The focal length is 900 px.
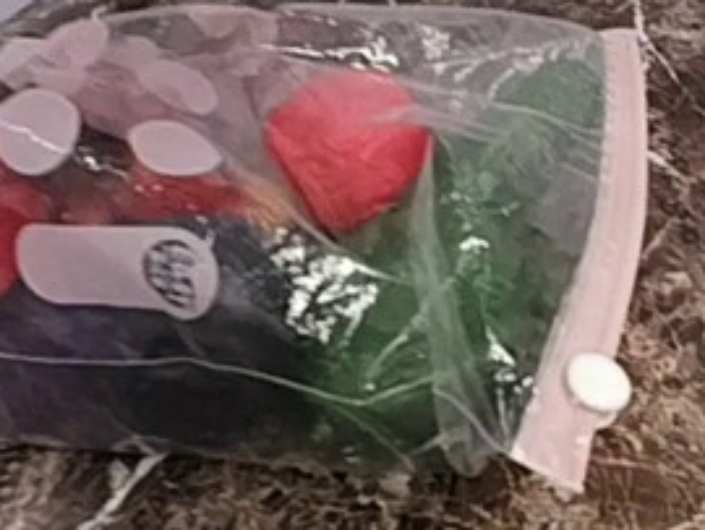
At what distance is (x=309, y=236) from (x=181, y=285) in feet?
0.119

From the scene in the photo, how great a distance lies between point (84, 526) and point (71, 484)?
20 mm

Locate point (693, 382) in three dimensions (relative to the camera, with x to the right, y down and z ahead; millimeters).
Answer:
(116, 40, 288)

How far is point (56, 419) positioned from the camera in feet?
0.911

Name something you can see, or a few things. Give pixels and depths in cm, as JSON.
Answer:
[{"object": "white slider", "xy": [599, 382], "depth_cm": 19.6}]

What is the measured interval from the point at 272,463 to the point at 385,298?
0.074 m

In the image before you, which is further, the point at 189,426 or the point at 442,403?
the point at 189,426

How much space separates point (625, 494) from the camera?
260mm

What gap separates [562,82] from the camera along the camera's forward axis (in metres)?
0.349

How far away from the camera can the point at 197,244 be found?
0.765 feet

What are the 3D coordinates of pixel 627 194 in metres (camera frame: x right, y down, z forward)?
(0.084, -0.022, 0.264)

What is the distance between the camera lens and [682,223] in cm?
35.2

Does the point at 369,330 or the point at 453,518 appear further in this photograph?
the point at 453,518

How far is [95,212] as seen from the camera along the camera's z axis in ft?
0.777

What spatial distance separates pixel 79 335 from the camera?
0.252 m

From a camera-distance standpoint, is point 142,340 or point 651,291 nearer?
point 142,340

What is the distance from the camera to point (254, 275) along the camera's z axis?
0.763 feet

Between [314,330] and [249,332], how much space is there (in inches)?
0.69
